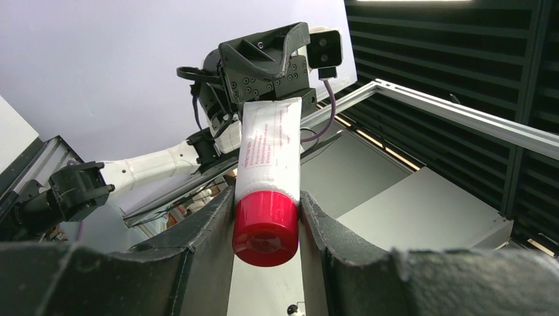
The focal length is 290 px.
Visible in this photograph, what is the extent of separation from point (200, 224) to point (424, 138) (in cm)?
319.0

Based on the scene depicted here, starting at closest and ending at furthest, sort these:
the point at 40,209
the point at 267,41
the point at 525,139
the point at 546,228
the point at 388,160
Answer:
1. the point at 267,41
2. the point at 40,209
3. the point at 525,139
4. the point at 546,228
5. the point at 388,160

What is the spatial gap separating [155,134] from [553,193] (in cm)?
268.5

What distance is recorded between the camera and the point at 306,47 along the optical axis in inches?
13.50

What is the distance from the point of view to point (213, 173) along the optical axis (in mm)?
668

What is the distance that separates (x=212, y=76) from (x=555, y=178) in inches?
100.92

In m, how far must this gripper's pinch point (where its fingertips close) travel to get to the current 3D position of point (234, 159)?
0.523

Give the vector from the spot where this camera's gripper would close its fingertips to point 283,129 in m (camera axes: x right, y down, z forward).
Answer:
(0.008, -0.036, 0.020)

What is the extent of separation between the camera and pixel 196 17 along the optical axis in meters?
0.718

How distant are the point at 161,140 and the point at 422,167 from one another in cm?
302.5

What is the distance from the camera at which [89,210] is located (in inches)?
19.47

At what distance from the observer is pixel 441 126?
2643 mm

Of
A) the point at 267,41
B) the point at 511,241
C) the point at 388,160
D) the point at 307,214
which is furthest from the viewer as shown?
the point at 388,160

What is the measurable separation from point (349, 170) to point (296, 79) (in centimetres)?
331.3

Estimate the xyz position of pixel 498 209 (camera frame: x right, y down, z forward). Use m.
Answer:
(1.979, 0.432, 2.524)

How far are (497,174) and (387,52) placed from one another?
142.1 centimetres

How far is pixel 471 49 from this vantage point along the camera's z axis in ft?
6.518

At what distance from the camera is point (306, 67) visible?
0.334m

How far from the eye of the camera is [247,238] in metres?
0.081

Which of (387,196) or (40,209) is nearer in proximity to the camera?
(40,209)

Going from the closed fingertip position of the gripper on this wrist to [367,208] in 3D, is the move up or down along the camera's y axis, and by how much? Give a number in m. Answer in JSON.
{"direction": "down", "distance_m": 0.468}

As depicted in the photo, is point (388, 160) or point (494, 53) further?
point (388, 160)

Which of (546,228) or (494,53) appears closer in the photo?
(494,53)

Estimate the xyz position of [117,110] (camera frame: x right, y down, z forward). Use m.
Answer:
(-0.421, -0.135, 0.743)

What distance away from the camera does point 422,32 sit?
7.526 ft

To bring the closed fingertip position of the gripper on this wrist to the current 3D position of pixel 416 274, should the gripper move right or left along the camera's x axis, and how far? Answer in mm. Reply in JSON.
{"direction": "right", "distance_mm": 21}

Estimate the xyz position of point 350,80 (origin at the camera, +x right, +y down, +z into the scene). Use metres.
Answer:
(0.269, -0.300, 1.055)
